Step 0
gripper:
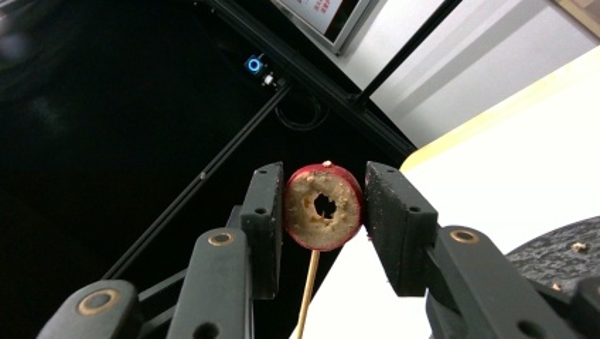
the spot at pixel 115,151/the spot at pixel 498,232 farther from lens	spot at pixel 115,151
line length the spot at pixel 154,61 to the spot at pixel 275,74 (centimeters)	54.3
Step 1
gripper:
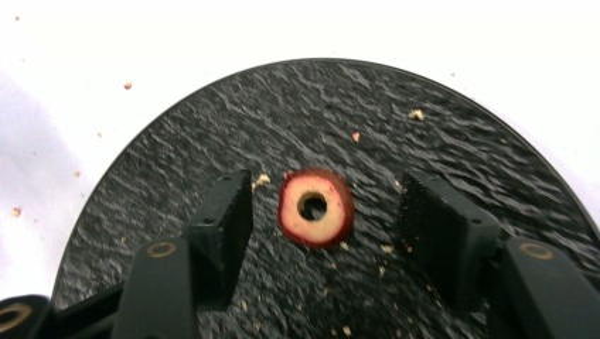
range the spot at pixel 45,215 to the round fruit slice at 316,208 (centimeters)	15.3
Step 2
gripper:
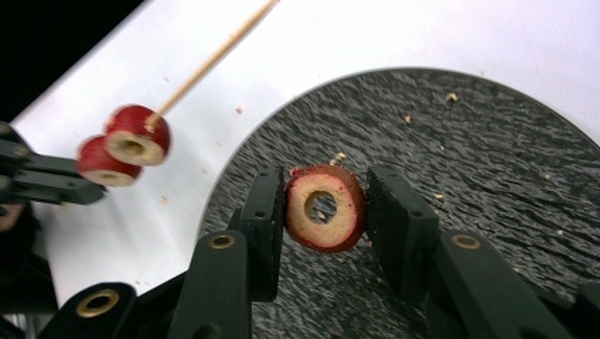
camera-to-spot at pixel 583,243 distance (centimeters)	12.2
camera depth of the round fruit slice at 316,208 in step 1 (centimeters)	11.5
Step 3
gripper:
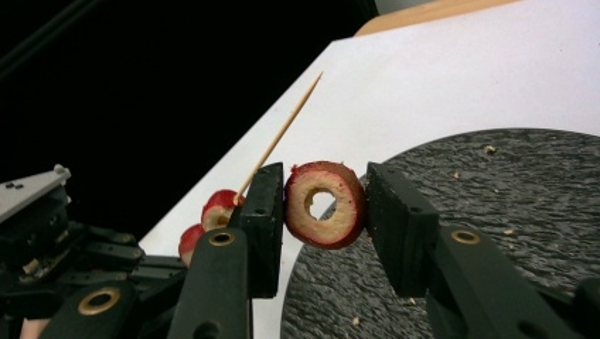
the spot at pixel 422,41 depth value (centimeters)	37.2
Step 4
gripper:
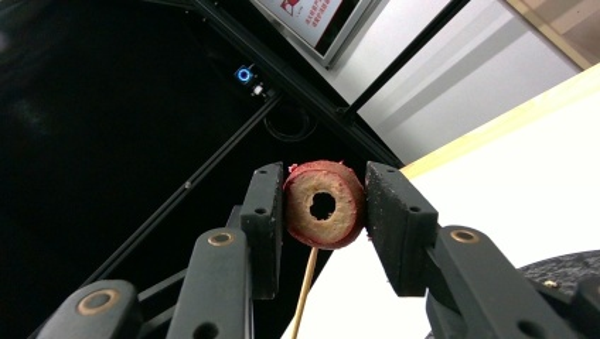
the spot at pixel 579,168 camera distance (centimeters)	22.6
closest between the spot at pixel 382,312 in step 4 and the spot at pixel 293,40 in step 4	spot at pixel 382,312 in step 4
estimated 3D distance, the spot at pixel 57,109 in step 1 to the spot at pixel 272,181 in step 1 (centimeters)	14.5
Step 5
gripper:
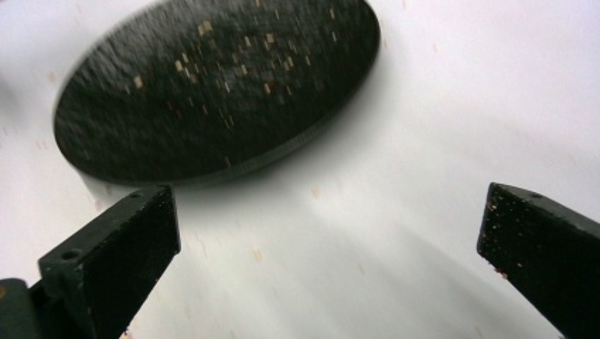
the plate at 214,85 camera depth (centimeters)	19.6
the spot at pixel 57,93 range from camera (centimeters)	24.2
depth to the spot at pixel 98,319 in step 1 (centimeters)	6.2
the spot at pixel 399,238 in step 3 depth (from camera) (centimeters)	7.4
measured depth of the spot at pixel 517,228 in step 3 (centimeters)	15.8
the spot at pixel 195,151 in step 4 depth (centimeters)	130.3
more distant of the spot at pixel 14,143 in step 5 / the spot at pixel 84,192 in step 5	spot at pixel 14,143 in step 5
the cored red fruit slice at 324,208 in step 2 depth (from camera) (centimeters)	17.8
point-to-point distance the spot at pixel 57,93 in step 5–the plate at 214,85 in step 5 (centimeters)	14.5
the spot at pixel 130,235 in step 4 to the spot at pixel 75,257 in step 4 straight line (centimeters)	17.9
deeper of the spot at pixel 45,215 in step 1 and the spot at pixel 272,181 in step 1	spot at pixel 45,215 in step 1
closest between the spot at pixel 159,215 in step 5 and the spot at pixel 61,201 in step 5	spot at pixel 159,215 in step 5
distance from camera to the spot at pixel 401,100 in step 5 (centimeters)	17.1
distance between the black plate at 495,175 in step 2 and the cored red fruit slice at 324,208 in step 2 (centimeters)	8.8
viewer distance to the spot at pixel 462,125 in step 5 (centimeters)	15.5
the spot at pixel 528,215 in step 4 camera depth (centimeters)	23.6
